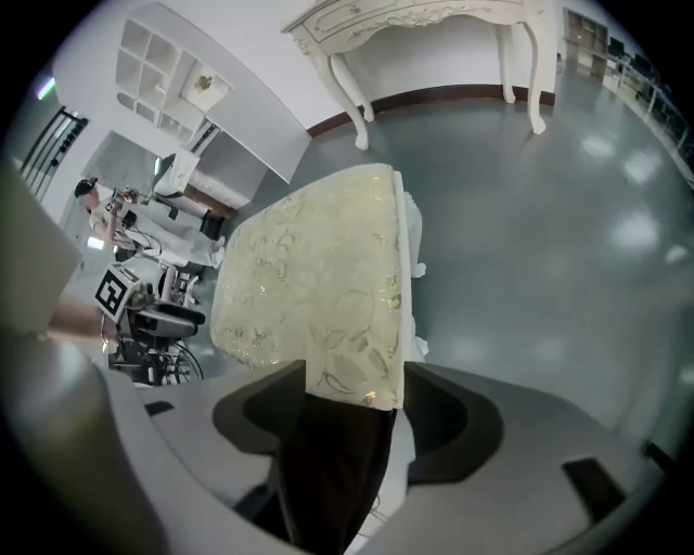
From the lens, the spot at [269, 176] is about 134.7 cm away.
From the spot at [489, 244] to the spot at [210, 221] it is 259.0 cm.
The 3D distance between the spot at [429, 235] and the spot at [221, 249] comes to 174.2 cm.
